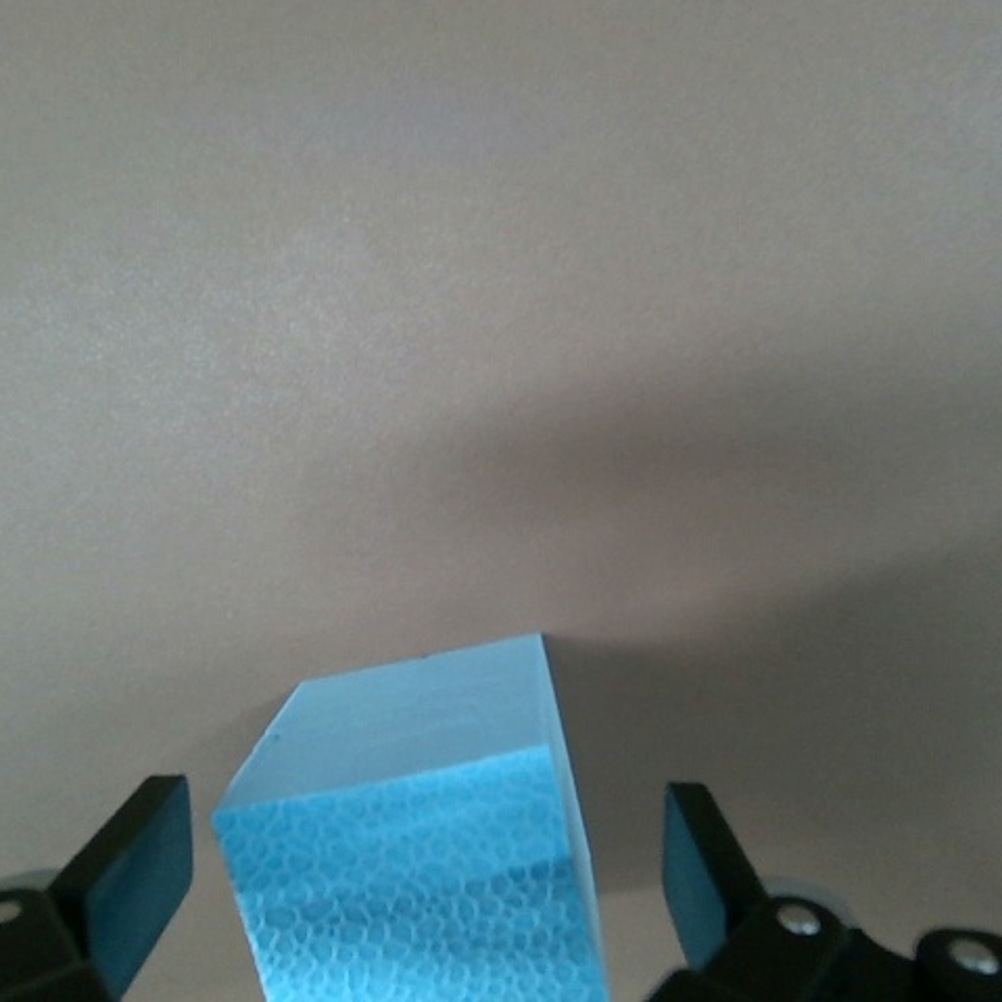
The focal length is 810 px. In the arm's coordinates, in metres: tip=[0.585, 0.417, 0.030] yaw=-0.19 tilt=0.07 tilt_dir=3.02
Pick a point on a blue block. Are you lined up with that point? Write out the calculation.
Blue block: at (420, 856)
Spot straight below the gripper: (434, 798)
Offset right in the image ~ 0.001 m
Offset up in the image ~ 0.004 m
Image right, in the arm's axes = (cos(yaw), sin(yaw)) = (cos(-0.19), sin(-0.19)) = (0.982, -0.189)
Image up, in the arm's axes = (-sin(yaw), cos(yaw)) = (0.189, 0.982)
Move = offset right * image right + offset up * image up = 0.001 * (0.982, -0.189) + 0.004 * (0.189, 0.982) = (0.002, 0.004) m
New position = tip + move = (0.585, 0.417) + (0.002, 0.004) = (0.587, 0.421) m
Distance to move = sqrt(0.002**2 + 0.004**2) = 0.004 m
Lined up (within 0.02 m)? 0.004 < 0.02, so yes
